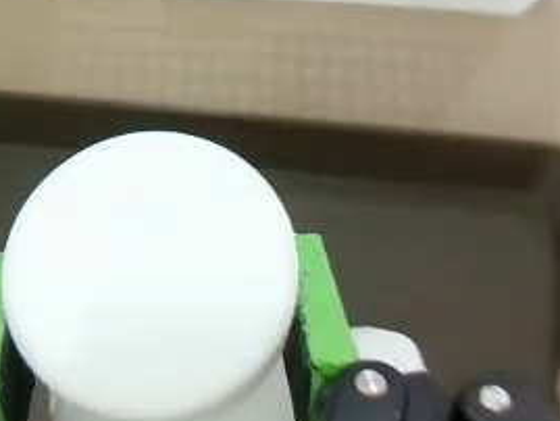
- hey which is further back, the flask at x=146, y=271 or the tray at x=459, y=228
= tray
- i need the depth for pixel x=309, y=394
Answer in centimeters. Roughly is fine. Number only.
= 12
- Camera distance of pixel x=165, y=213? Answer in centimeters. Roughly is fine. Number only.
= 13
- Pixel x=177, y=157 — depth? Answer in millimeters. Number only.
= 134
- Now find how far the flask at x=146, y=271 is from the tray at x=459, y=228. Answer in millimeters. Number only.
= 262
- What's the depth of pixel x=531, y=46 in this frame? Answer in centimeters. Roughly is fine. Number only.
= 40
